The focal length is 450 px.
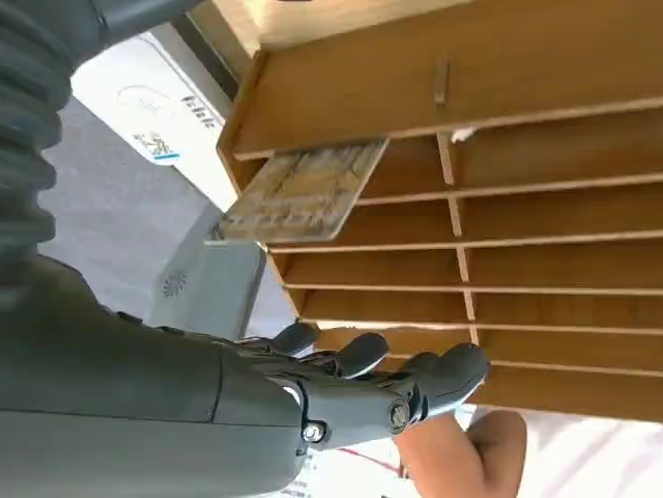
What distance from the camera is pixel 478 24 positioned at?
18.1cm

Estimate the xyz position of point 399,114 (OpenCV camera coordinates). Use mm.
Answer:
(26, -52, 173)

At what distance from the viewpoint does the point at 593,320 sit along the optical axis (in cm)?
19.5

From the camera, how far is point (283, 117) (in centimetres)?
20.4

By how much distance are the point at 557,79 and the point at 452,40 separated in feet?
0.166

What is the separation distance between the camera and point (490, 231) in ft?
0.608

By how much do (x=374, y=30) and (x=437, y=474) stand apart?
623 millimetres

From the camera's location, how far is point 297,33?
0.224 m

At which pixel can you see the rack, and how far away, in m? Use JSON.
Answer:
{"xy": [556, 62], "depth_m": 0.154}

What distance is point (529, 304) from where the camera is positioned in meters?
0.212

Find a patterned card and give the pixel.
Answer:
[301,193]

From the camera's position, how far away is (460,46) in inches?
7.04

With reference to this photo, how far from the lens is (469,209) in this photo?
0.644 ft

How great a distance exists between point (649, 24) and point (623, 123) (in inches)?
1.31

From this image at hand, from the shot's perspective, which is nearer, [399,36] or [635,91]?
[635,91]

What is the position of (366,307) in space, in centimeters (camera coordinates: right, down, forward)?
(1.9, 3.2, 24.6)

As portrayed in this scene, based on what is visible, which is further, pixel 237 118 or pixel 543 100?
pixel 237 118

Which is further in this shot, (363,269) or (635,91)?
(363,269)

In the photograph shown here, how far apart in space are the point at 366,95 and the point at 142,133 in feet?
0.491
